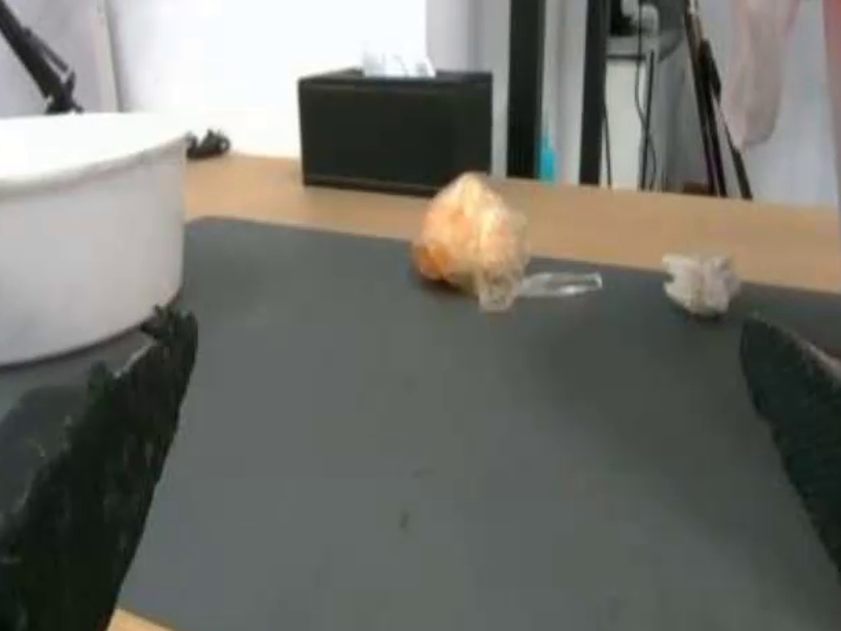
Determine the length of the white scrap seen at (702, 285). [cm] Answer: 4.9 centimeters
